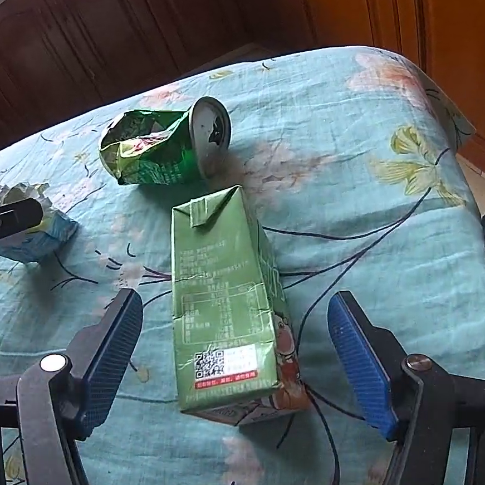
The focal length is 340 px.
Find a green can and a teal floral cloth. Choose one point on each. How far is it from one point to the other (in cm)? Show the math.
Green can: pixel (146, 146), depth ≈ 20.5 cm
Teal floral cloth: pixel (341, 153), depth ≈ 19.8 cm
Offset across the image ≈ 11.9 cm
Depth offset = 20.5 - 19.8 = 0.7 cm
Straight-line distance = √(offset across the image² + depth offset²) = √(11.9² + 0.7²) = 11.9 cm
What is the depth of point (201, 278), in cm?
11.9
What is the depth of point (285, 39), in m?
1.155
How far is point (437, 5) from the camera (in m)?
0.492
